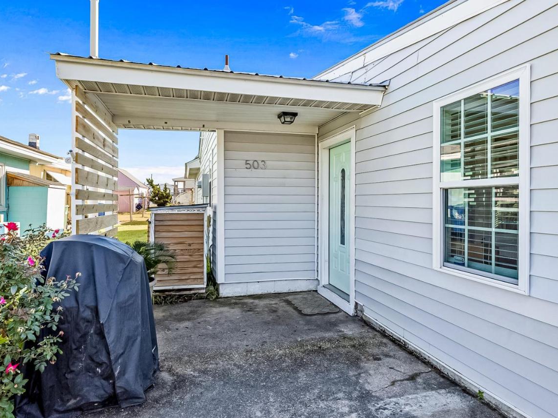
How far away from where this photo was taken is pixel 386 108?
3582 millimetres

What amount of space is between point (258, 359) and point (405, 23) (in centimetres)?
354

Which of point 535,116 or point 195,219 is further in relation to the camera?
point 195,219

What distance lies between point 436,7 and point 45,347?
3.83 m

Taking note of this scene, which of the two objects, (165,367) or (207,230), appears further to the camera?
(207,230)

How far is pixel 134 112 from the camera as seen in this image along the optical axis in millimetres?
4286

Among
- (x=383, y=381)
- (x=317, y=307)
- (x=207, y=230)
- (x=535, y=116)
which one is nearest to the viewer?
(x=535, y=116)

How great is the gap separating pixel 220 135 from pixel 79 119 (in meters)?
2.07

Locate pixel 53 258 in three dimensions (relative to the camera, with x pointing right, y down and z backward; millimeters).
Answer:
(-1485, 326, -2157)

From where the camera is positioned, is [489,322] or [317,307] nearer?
[489,322]

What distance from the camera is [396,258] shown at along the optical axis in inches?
133

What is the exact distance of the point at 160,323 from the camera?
3.91 meters

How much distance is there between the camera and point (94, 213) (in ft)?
12.4

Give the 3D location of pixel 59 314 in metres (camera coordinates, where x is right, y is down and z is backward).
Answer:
(-1.40, 0.67, -2.09)

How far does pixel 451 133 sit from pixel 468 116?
188 mm

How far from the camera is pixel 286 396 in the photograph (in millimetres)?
2441

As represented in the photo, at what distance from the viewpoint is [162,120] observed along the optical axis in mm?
4618

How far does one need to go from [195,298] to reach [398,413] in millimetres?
3347

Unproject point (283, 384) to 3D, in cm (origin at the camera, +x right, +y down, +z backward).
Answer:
(3, 138, -260)

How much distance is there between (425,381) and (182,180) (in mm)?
20244

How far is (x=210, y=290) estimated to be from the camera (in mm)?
5011

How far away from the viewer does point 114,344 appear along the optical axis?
2.18m

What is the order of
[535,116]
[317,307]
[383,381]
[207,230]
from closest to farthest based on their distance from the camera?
[535,116]
[383,381]
[317,307]
[207,230]
